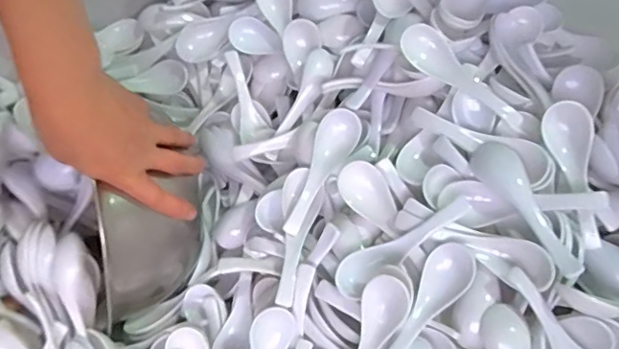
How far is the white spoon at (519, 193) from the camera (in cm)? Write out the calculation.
Opposite edges: (478, 147), (583, 266)
Actual size parallel to the image plane ≈ 12.2 cm
Apparent size = √((583 - 478)² + (266 - 147)²) = 159 px
Focal length ≈ 550 px
Depth = focal length · actual size / apparent size = 550 · 12.2 / 159 = 42.2 cm
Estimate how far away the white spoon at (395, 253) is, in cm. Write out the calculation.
Opposite edges: (341, 294), (465, 196)
Actual size parallel to the image plane ≈ 12.2 cm
Apparent size = √((465 - 341)² + (294 - 196)²) = 158 px
Depth = focal length · actual size / apparent size = 550 · 12.2 / 158 = 42.5 cm
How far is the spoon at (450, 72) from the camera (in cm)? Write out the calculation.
Opposite edges: (406, 28), (524, 133)
Actual size parallel to the image plane ≈ 13.2 cm
Apparent size = √((524 - 406)² + (133 - 28)²) = 158 px
Depth = focal length · actual size / apparent size = 550 · 13.2 / 158 = 45.9 cm
